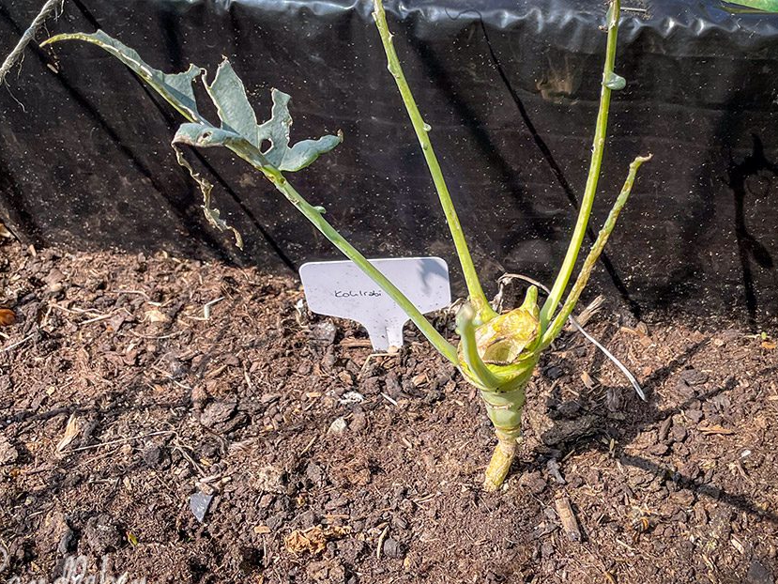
The depth of the plant label stake is 56.4 centimetres.
The depth of the green stem at (362, 263) is 43.8 centimetres.
The depth of the dead leaf on soil at (312, 539) is 50.9 centimetres.
The depth of the bare stem at (593, 254) is 45.3 centimetres.
The depth of the thick plant stalk at (504, 431) is 49.4 centimetres.
